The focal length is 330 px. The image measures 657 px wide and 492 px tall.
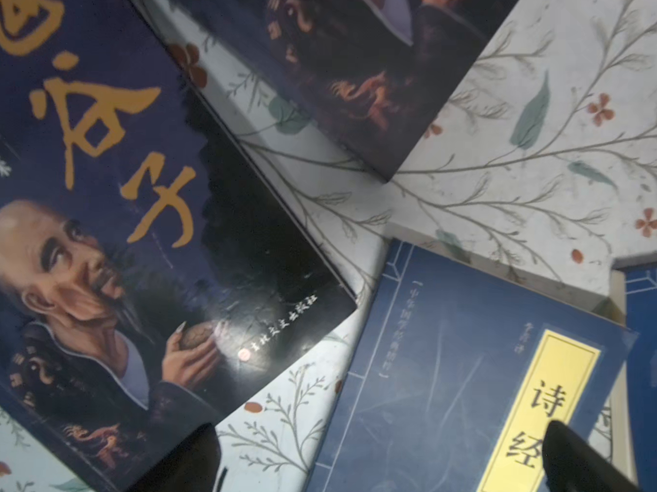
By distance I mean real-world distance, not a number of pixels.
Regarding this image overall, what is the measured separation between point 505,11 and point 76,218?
195 millimetres

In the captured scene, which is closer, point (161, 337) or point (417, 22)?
point (417, 22)

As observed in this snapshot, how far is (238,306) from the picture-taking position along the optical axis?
6.01 inches

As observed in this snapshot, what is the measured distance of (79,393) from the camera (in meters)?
0.167

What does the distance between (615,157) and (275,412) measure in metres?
0.214

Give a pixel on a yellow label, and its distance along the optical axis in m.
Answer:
[522, 414], 0.155 m

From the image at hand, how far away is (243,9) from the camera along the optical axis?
135 mm

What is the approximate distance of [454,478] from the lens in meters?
0.163

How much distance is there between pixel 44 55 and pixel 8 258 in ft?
0.258

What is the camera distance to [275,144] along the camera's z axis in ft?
0.512

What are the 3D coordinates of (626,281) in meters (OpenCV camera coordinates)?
(0.152, 0.017, 0.146)

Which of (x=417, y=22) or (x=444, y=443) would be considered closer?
(x=417, y=22)

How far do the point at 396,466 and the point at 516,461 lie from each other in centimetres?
6.4

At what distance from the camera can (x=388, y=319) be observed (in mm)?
155

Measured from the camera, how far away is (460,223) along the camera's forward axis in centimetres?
15.5

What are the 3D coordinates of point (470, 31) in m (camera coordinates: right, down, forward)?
(0.059, -0.083, 0.129)

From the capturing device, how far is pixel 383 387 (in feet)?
0.525
